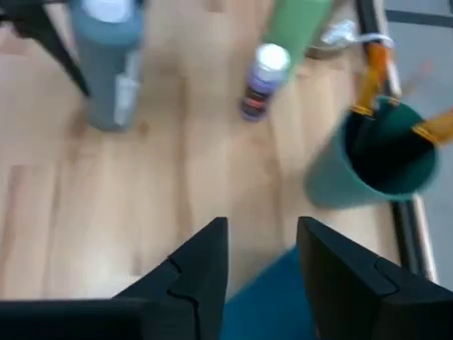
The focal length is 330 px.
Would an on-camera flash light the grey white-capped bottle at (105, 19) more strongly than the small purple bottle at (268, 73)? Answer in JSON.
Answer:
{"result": "yes"}
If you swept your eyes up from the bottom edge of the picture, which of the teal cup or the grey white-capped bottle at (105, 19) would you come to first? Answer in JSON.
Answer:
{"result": "the teal cup"}
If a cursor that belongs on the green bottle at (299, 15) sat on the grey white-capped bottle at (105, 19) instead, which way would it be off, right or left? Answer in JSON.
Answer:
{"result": "left"}
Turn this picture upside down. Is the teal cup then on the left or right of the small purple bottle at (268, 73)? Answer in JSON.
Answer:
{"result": "left"}
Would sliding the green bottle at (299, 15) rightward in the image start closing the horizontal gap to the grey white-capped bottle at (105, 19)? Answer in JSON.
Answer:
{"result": "no"}
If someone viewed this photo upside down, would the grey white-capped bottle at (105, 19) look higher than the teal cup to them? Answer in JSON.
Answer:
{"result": "no"}
